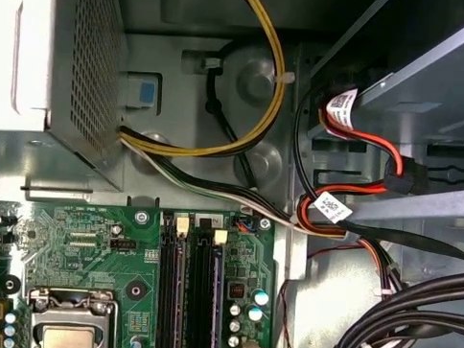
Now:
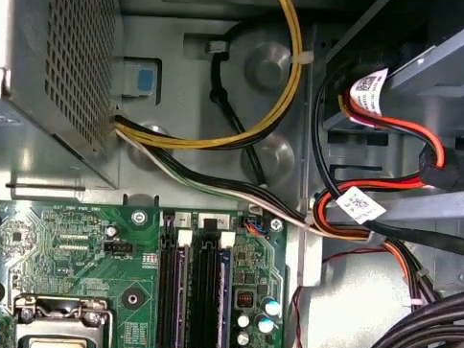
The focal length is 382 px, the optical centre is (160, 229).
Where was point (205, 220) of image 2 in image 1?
[201, 220]
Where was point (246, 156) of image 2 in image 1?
[238, 162]
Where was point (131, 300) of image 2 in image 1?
[135, 292]
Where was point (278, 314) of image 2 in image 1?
[266, 304]
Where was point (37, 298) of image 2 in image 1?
[50, 290]
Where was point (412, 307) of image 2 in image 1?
[382, 296]
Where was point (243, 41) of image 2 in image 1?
[236, 57]
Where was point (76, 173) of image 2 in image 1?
[85, 178]
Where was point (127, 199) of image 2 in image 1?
[130, 201]
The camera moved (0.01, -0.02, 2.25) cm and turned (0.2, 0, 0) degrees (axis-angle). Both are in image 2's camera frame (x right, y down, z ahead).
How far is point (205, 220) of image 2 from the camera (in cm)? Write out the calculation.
Match in image 1: (201, 220)
Lens distortion: small
Corrected for the turn = (201, 220) rotated by (-0.2, 0, 0) degrees = (201, 221)
Parallax in x = 201 - 205 = -4 px, too small to triangulate
Estimated depth: about 20.0 cm
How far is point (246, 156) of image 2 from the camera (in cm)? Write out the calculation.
Match in image 1: (238, 162)
Lens distortion: small
Corrected for the turn = (238, 162) rotated by (-0.2, 0, 0) degrees = (238, 163)
Parallax in x = 238 - 246 = -8 px, too small to triangulate
Estimated depth: about 21.1 cm
